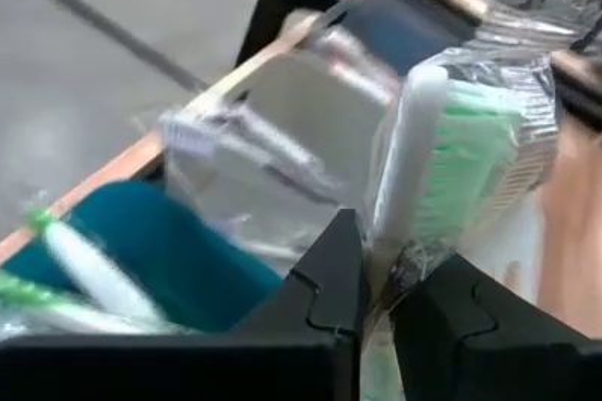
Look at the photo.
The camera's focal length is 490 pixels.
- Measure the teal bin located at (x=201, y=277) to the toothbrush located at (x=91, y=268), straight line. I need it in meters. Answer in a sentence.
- Going straight from the teal bin located at (x=201, y=277) to the toothbrush located at (x=91, y=268) covers 0.052m.
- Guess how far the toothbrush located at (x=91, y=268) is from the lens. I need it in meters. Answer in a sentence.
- Relative to the camera, the toothbrush located at (x=91, y=268) sits at a depth of 0.194m.
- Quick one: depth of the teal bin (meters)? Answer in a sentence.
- Measured from the camera, the teal bin is 0.230m away.
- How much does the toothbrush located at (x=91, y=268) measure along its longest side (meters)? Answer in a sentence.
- The length of the toothbrush located at (x=91, y=268) is about 0.065m.
